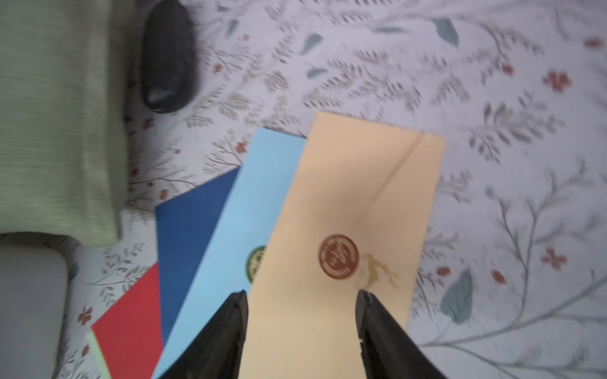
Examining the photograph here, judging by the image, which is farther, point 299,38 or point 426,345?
point 299,38

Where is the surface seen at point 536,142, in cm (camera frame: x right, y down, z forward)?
(17.2, -2.9, 15.4)

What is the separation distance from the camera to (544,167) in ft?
0.489

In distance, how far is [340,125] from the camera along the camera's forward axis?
7.80 inches

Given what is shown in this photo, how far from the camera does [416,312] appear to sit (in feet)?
0.472

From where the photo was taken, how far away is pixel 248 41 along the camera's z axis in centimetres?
26.2

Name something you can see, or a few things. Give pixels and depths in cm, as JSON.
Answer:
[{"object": "cream envelope", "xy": [354, 196], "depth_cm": 17.6}]

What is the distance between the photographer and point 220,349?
0.065 meters

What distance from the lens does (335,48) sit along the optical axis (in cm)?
22.5

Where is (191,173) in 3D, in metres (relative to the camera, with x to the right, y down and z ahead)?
(-0.117, -0.013, 0.226)

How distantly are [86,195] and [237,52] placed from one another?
0.680 ft

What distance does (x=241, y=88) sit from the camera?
0.242m

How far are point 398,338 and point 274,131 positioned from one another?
0.602ft

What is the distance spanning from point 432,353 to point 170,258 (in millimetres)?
222

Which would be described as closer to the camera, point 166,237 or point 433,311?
point 433,311

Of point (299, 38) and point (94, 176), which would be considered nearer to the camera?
point (94, 176)

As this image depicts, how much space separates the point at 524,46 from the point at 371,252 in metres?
0.204

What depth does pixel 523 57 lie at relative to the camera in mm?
173
